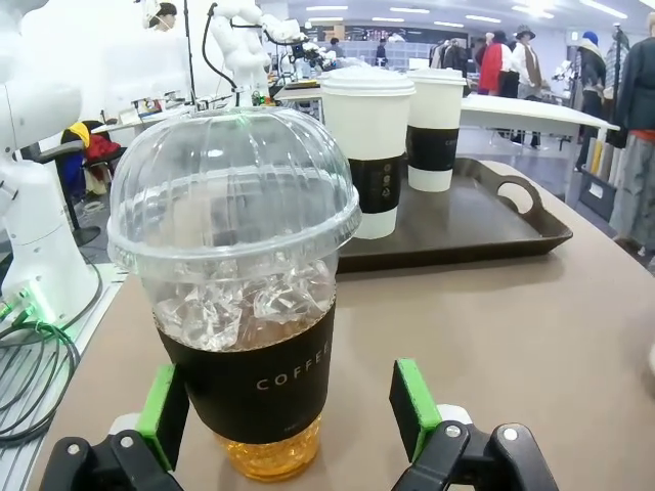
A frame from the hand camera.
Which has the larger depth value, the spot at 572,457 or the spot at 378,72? the spot at 378,72
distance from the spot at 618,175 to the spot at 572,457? 10 feet
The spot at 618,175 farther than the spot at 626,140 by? 1 foot
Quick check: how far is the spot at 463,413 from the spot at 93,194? 12 feet
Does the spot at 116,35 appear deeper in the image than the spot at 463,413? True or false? true
